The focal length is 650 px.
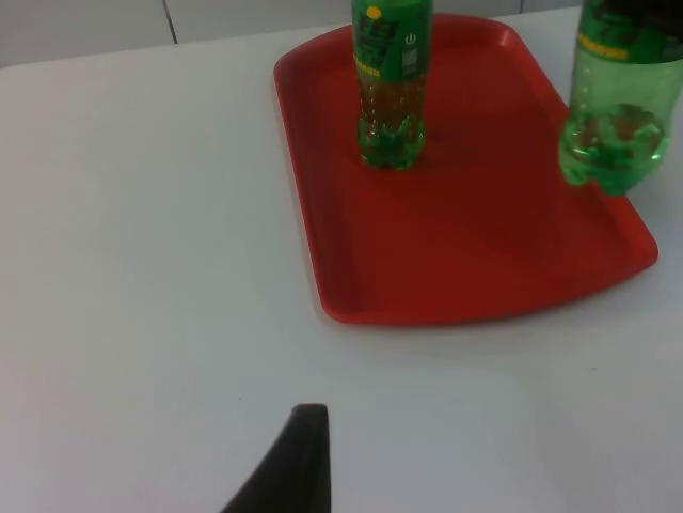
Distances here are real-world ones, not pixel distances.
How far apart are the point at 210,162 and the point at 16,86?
0.835 ft

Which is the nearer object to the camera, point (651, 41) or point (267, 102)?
point (651, 41)

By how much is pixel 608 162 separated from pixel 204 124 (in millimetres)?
380

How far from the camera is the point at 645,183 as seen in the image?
1.821 ft

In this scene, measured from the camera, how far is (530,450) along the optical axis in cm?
41.0

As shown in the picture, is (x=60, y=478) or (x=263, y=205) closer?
(x=60, y=478)

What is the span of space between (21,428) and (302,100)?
380mm

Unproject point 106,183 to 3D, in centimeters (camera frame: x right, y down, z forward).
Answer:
(-21.2, -7.5, 58.3)

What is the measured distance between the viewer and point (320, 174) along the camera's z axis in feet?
1.885

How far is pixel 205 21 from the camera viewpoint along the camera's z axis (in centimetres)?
71.1

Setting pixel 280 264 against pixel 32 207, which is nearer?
pixel 280 264

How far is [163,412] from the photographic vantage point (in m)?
0.437

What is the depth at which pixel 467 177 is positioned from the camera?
0.564 m

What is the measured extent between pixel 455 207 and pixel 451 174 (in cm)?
4.0

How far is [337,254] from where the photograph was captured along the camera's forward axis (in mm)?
513

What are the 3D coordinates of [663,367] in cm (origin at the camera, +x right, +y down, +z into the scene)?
(21.3, 6.6, 44.3)

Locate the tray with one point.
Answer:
(447, 258)

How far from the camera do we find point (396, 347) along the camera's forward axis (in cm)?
46.1
